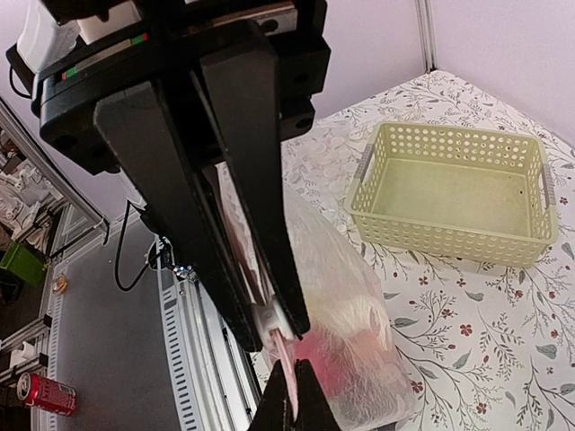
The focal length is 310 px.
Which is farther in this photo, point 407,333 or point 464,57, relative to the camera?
point 464,57

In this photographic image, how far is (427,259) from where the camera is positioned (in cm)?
41.0

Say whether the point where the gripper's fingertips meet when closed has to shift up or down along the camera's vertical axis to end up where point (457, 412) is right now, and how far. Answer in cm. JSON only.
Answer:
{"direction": "down", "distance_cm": 18.0}

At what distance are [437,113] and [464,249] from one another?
374 millimetres

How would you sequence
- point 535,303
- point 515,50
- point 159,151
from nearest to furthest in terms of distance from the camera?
point 159,151
point 535,303
point 515,50

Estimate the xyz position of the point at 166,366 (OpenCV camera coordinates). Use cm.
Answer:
(-19.8, 24.8, 42.8)

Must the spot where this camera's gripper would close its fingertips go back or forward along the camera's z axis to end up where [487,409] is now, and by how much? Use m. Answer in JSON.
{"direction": "forward", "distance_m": 0.162}

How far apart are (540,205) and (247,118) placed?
46.0cm

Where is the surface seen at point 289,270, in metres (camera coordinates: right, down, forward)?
(0.000, 0.014, 0.077)

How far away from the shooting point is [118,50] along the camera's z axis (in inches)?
2.71

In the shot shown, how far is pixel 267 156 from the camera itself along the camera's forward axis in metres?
0.073

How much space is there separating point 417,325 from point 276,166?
0.366 meters

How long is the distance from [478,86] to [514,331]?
2.030ft

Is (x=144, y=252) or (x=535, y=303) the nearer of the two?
(x=535, y=303)

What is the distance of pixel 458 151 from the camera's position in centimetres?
47.0

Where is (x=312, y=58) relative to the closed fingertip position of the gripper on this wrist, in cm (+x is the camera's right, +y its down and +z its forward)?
(0.7, -10.5, 0.2)

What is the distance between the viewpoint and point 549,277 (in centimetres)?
31.5

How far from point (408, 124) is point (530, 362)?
0.412 meters

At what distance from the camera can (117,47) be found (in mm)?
69

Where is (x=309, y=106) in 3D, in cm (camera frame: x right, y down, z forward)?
(0.9, -4.4, 12.0)

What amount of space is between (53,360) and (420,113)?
3.337ft

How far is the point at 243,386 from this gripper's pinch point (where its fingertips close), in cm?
34.6

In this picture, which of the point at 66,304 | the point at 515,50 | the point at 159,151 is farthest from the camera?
the point at 66,304

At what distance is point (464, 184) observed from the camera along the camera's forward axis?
1.519ft

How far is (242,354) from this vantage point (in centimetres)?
41.6

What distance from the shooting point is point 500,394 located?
10.17 inches

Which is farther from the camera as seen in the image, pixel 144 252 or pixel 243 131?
pixel 144 252
